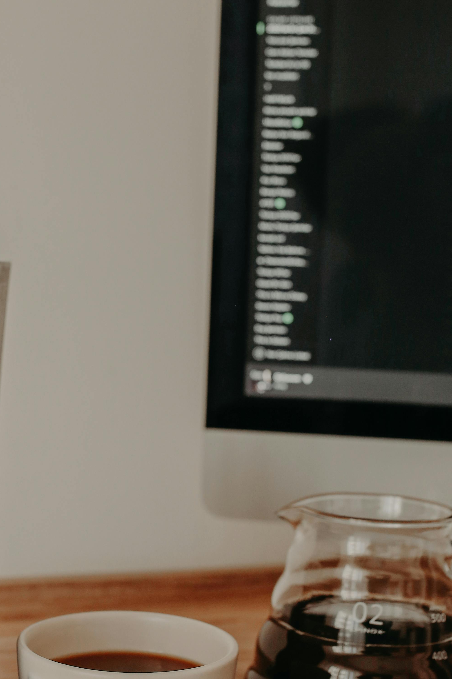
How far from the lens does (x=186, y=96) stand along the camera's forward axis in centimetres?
79

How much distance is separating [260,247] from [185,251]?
0.20 metres

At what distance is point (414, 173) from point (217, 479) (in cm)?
24

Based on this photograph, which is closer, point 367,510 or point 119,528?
point 367,510

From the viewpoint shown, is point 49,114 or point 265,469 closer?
point 265,469

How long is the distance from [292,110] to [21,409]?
0.34m

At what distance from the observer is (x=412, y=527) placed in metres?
0.44

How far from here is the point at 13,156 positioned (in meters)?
0.76

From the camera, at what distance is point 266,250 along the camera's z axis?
2.00ft

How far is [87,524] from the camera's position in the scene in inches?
31.2

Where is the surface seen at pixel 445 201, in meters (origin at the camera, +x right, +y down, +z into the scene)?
(0.14, -0.09, 0.60)

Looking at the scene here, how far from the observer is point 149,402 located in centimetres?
80

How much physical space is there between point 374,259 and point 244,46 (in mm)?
160

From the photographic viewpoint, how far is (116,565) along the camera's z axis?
803 millimetres

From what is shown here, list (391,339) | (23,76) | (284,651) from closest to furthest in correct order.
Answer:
1. (284,651)
2. (391,339)
3. (23,76)

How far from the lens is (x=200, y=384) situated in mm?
814

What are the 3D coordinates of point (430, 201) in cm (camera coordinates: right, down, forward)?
(13, -9, 60)

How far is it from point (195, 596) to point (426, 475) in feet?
0.77

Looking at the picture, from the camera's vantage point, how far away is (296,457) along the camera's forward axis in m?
0.60

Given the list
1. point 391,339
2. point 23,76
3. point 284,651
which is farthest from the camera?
point 23,76

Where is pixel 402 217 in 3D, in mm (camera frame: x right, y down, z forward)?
(112, -77, 602)

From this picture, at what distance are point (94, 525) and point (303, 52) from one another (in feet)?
1.39

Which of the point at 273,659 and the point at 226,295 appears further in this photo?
the point at 226,295
